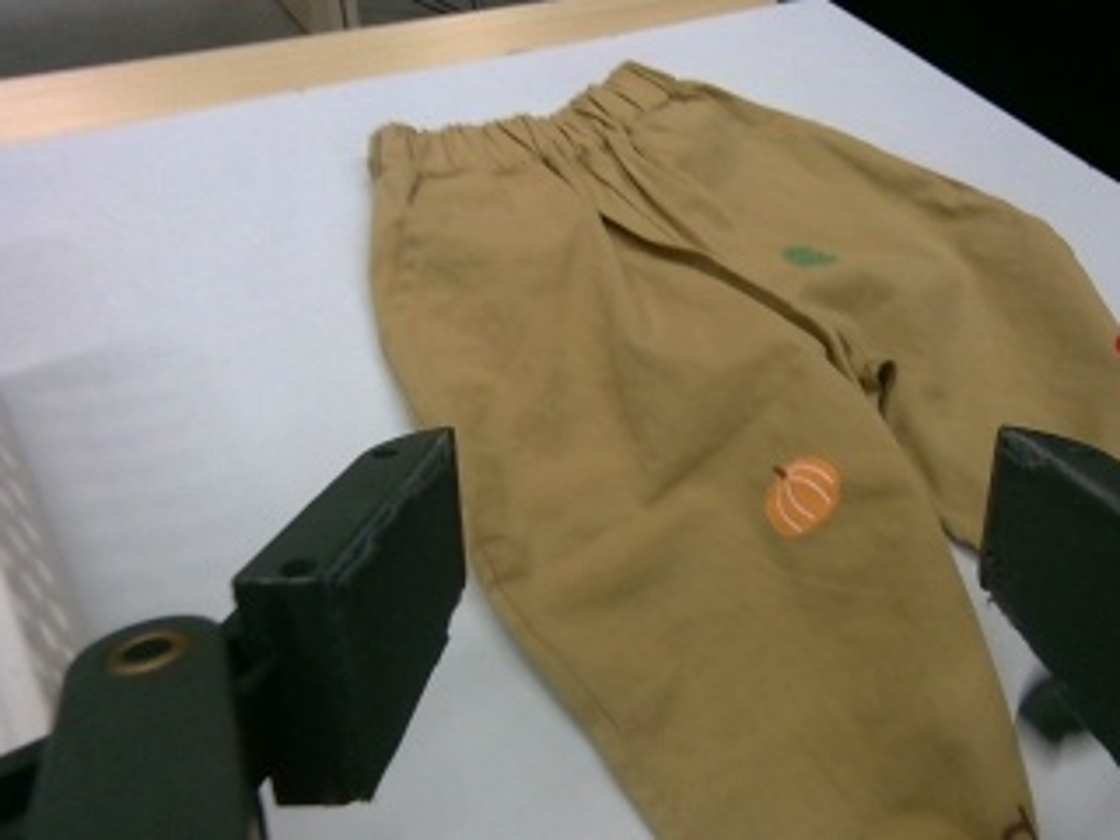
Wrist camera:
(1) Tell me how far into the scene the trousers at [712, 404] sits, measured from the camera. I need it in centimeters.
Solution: 27.9 cm, roughly.
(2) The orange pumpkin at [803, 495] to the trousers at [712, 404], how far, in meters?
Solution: Straight line: 0.047 m.
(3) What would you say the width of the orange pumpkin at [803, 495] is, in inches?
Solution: Best guess: 0.9 in.
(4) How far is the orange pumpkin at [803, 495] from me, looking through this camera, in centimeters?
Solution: Roughly 26.4 cm from the viewpoint.
